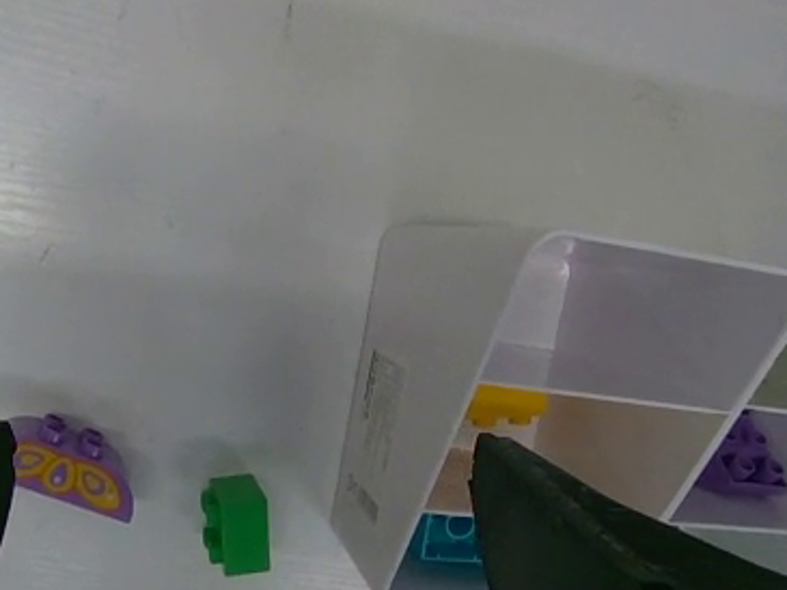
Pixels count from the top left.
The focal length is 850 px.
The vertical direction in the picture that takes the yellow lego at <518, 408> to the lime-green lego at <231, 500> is down.
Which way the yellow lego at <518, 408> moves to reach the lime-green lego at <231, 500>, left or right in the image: left.
